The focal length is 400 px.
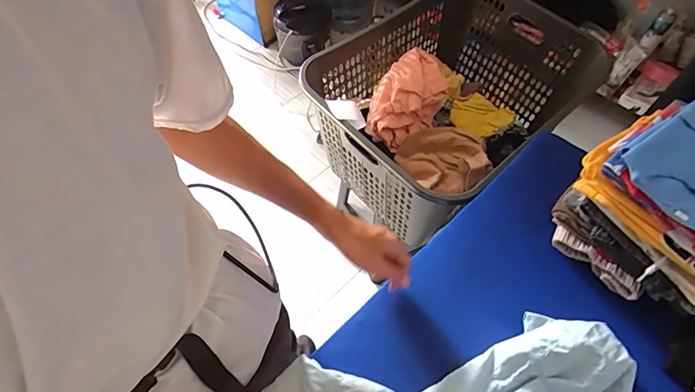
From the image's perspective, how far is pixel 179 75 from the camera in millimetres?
337

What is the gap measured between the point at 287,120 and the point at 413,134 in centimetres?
101.9

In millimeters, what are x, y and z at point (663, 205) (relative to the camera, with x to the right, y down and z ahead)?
(337, 10, 426)

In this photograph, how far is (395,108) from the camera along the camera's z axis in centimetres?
86.6

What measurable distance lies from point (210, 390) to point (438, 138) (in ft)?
2.214

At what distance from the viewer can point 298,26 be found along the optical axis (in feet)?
5.596

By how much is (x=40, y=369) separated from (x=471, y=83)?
1074 mm

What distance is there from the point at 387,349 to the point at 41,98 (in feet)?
1.532

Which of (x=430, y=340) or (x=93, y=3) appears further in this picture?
(x=430, y=340)

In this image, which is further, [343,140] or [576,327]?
[343,140]

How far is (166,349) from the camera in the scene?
1.111 ft

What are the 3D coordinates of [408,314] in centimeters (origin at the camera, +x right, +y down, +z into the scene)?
(8.4, 16.2, 55.3)

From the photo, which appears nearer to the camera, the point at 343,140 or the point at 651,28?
the point at 343,140

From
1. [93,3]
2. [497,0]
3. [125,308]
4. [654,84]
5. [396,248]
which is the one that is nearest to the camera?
[93,3]

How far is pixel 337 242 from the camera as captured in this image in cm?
47.4

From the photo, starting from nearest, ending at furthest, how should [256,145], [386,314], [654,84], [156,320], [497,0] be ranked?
[156,320] → [256,145] → [386,314] → [497,0] → [654,84]

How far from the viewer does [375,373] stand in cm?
50.0

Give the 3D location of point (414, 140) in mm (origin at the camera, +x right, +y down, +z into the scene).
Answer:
(150, -126, 896)

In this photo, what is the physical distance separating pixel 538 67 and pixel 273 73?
3.925ft

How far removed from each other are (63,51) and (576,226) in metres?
0.625

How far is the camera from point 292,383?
19.16 inches

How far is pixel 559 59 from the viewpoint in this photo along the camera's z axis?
975 mm

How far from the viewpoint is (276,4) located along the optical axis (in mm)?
1756
